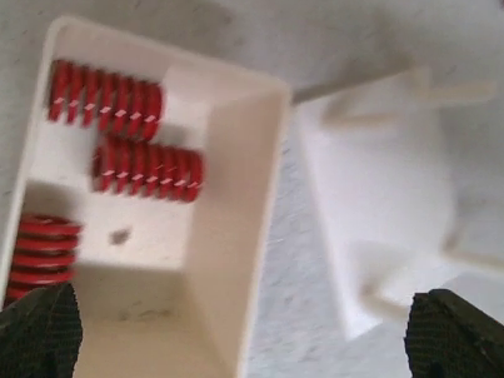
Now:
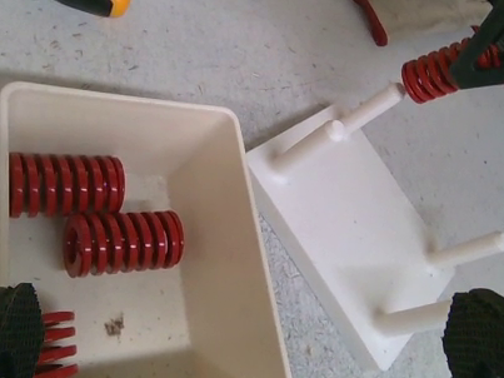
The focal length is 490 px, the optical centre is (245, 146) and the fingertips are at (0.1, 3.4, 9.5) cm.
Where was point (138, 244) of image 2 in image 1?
[157, 179]
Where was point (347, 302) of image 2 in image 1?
[342, 270]
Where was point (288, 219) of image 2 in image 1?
[318, 179]
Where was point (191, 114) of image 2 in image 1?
[242, 76]
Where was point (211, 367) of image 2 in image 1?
[191, 294]
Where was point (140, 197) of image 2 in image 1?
[179, 121]
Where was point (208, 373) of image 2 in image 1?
[187, 297]
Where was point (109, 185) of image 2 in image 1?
[145, 116]
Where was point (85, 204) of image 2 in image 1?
[120, 126]
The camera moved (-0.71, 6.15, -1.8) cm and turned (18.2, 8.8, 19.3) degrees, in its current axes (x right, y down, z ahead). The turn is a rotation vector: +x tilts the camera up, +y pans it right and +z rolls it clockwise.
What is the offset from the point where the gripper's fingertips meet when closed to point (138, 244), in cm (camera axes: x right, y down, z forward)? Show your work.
Same point in image 1: (157, 179)
Lens distortion: small
With the camera's turn undone = (157, 179) rotated by (-18.2, -8.8, -19.3) degrees = (112, 392)
Parallax in y = 392 - 244 = 148 px
Pixels from centre = 392 - 146 = 246 px
Depth = (focal length · move down - pixels from centre · move ahead) / parallax = (490 · 6.15 - 246 · (-1.8)) / 148 = (3013.5 - (-442.8)) / 148 = 3456.3 / 148 = 23.4 cm
Right of the camera = (x - centre x) · depth / focal length = (138 - 245) · 23.4 / 490 = -5.1 cm
Down from the camera = (y - centre y) · depth / focal length = (244 - 146) · 23.4 / 490 = 4.7 cm
From the fingertips = (right, down, depth) - fingertips = (-5.1, 4.7, 23.4) - (0.1, 3.4, 9.5) = (-5.2, 1.3, 13.9) cm
Is that point where the fingertips would close? no
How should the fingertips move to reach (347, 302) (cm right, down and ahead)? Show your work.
Same point in image 1: (342, 270)
Lens distortion: small
With the camera's turn undone = (342, 270) rotated by (-18.2, -8.8, -19.3) degrees = (341, 415)
Parallax in y = 415 - 302 = 113 px
Pixels from centre = 415 - 146 = 269 px
Depth = (focal length · move down - pixels from centre · move ahead) / parallax = (490 · 6.15 - 269 · (-1.8)) / 113 = (3013.5 - (-484.2)) / 113 = 3497.7 / 113 = 31.0 cm
Right of the camera = (x - centre x) · depth / focal length = (347 - 245) · 31.0 / 490 = 6.5 cm
Down from the camera = (y - centre y) · depth / focal length = (302 - 146) · 31.0 / 490 = 9.9 cm
From the fingertips = (right, down, depth) - fingertips = (6.5, 9.9, 31.0) - (0.1, 3.4, 9.5) = (6.4, 6.5, 21.5) cm
Is that point where the fingertips would close? no
